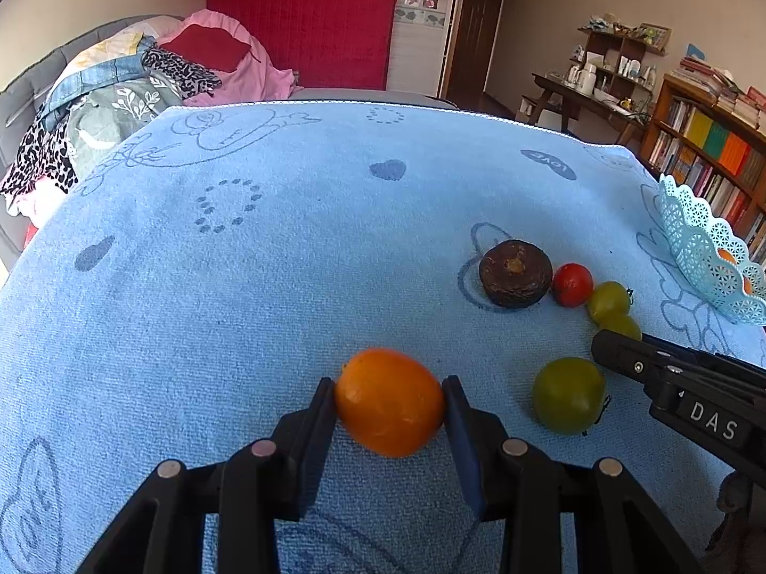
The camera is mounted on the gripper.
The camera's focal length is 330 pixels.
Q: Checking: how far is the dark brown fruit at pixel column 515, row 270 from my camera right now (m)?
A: 0.166 m from the camera.
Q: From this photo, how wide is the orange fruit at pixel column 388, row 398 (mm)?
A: It measures about 38 mm.
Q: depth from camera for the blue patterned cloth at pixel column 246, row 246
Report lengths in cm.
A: The blue patterned cloth at pixel column 246, row 246 sits about 17.6 cm away.
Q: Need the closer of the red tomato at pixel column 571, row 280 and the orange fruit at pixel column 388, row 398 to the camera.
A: The orange fruit is closer.
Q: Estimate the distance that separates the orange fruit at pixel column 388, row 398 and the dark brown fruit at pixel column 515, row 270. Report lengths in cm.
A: They're about 10.5 cm apart.
